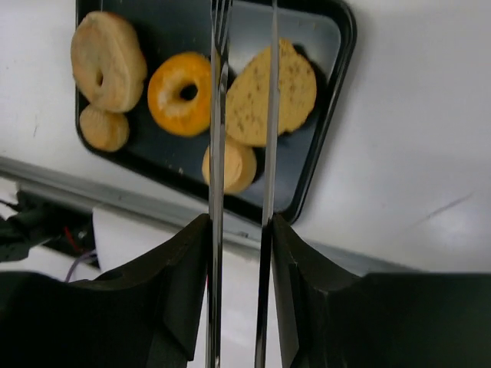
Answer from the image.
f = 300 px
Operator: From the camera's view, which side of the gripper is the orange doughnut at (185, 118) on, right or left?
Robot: Left
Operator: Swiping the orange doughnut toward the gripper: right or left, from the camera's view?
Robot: Right
